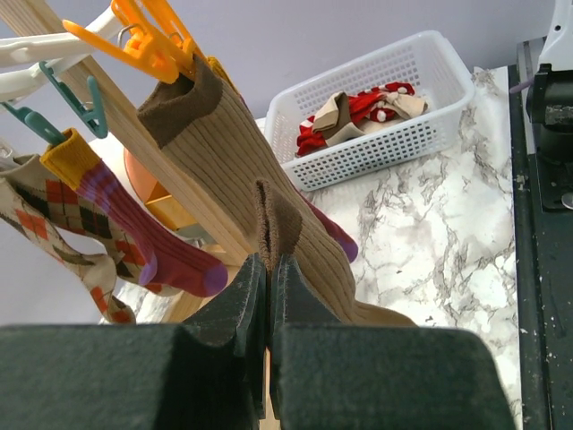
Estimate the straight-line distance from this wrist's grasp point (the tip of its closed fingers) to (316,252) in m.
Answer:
0.031

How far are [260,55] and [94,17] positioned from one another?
1.180 feet

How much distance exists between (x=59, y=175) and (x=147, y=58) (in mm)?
223

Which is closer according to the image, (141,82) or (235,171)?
(235,171)

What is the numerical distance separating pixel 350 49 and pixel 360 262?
50.2 cm

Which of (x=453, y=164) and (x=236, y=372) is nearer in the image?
(x=236, y=372)

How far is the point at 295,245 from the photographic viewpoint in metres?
0.160

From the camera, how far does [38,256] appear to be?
62.4 centimetres

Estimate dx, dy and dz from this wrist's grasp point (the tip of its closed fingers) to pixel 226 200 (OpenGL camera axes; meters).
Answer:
(-0.036, 0.032, -0.094)

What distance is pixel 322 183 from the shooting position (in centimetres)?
64.6

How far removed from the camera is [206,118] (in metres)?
0.218

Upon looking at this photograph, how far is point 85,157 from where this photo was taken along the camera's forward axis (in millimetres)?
347

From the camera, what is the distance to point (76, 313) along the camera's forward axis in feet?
2.236

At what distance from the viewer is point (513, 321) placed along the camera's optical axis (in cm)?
38.7

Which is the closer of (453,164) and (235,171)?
(235,171)

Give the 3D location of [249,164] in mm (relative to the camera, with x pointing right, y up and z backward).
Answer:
(-28, 38, -243)

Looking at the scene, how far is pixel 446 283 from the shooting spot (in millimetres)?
448

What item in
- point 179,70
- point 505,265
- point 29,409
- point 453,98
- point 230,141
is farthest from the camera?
point 453,98

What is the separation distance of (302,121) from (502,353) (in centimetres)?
58.1

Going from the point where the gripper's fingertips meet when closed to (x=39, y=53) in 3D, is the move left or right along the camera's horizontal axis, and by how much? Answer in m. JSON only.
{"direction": "left", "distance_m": 0.179}

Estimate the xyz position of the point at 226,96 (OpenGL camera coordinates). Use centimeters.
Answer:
(-4.1, 7.9, -22.3)

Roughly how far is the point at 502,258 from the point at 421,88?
16.29 inches

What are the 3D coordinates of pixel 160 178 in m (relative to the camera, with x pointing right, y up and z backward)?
(-0.154, 0.049, -0.419)

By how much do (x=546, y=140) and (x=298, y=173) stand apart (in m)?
0.361

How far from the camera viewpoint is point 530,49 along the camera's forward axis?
0.647m

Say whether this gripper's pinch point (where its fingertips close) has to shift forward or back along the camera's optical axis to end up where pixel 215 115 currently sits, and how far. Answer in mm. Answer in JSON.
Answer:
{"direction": "forward", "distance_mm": 72}

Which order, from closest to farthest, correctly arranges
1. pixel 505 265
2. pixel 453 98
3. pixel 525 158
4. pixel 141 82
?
pixel 505 265 → pixel 525 158 → pixel 453 98 → pixel 141 82
